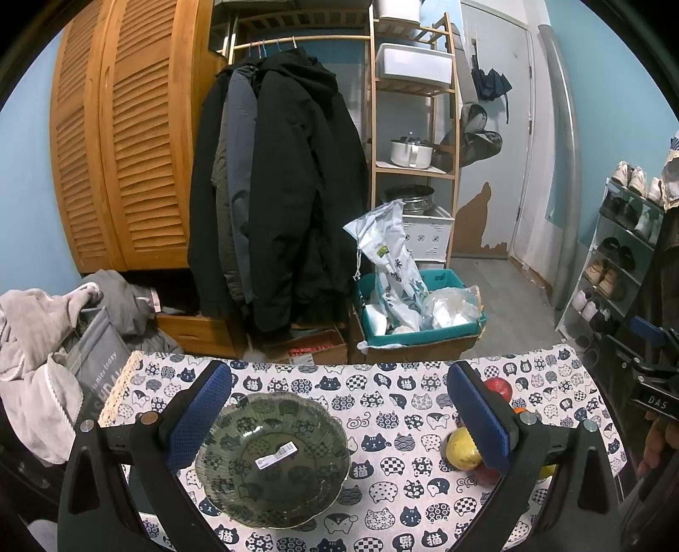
From the surface at (435, 451), how far is the surface at (478, 89)? Tell me briefly.
Answer: About 67.9 inches, straight-line.
Find the real distance, not the image one, between the surface at (512, 222) and the surface at (148, 292). Tell me briefly.
Answer: Roughly 90.2 inches.
The surface at (358, 484) or the surface at (531, 210), farther from camera? Answer in a sentence.
Answer: The surface at (531, 210) is the farther one.
Is the surface at (332, 215) further back in the scene than the surface at (148, 292)?
Answer: No
how far is the surface at (531, 210) from the surface at (358, 484) in real life
Tell me briefly.
Answer: 78.6 inches or so.
